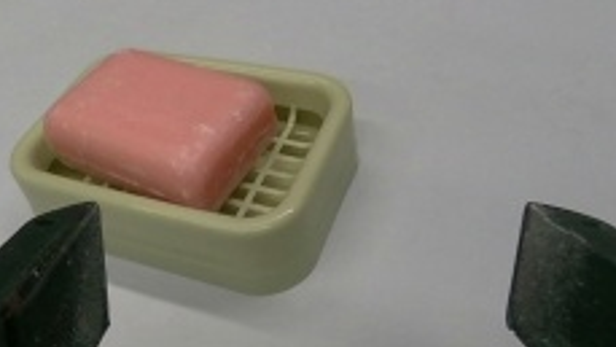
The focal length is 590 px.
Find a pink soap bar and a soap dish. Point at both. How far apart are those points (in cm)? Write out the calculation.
Pink soap bar: pixel (160, 125), depth ≈ 20.4 cm
Soap dish: pixel (246, 246), depth ≈ 18.8 cm
Offset across the image ≈ 5.1 cm
Depth offset = 20.4 − 18.8 = 1.6 cm
Straight-line distance = √(offset across the image² + depth offset²) = √(5.1² + 1.6²) = 5.3 cm
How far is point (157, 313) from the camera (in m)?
0.208
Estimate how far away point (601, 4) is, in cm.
28.5
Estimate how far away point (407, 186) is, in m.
0.227
